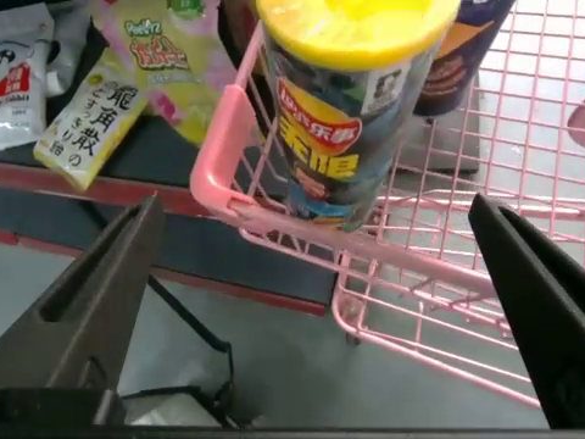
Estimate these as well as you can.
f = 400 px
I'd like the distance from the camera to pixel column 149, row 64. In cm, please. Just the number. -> 41.1
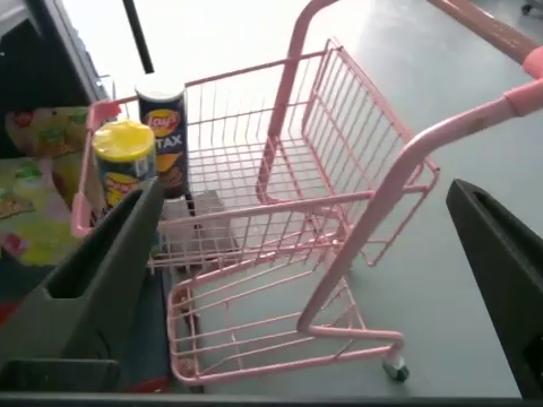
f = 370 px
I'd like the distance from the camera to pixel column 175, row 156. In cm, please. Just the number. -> 59.8
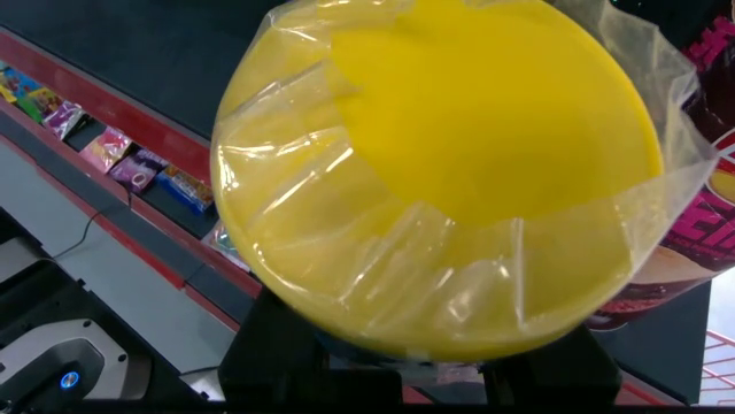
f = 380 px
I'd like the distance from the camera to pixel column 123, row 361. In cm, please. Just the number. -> 36.7
